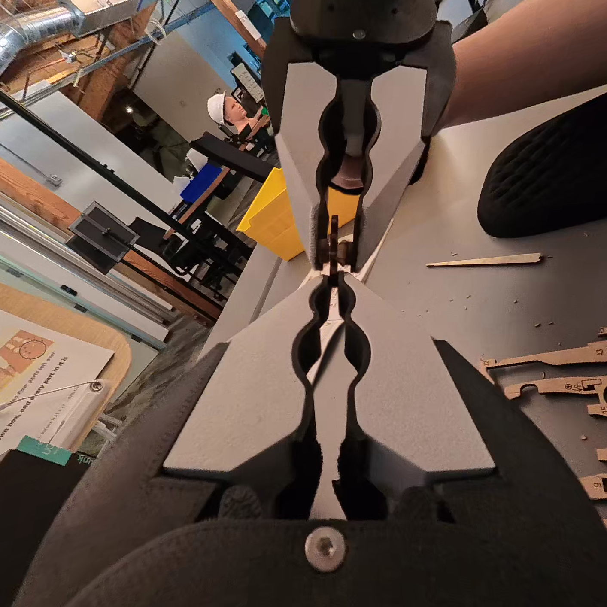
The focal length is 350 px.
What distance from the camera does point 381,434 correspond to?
6.9 centimetres

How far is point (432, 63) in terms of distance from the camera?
0.16 metres

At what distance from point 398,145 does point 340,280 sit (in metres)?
0.07

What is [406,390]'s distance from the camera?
0.08 m

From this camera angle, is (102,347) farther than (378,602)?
Yes

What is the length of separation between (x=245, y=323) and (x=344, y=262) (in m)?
0.47

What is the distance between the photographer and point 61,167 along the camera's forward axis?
4.91 meters

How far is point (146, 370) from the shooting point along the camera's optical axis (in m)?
4.25

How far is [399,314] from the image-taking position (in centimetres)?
10.5

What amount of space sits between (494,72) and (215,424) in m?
0.31

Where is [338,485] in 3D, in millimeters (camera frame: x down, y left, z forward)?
(130, -26, 242)

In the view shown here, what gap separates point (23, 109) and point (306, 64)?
2.12 meters

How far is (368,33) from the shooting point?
164mm

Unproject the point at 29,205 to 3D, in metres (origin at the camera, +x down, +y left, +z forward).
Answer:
(-0.690, 1.921, 2.681)

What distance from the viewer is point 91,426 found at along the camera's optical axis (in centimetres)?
39.1

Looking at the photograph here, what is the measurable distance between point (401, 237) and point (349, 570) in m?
0.38

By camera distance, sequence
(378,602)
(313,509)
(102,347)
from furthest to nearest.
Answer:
(102,347) > (313,509) > (378,602)

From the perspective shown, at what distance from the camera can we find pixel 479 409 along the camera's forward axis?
2.82 inches

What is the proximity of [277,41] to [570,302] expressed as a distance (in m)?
0.22

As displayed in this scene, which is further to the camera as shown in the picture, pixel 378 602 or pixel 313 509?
pixel 313 509

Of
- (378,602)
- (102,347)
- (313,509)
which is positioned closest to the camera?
(378,602)

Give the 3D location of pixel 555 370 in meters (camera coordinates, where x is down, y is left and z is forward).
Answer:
(0.038, -0.143, 0.181)
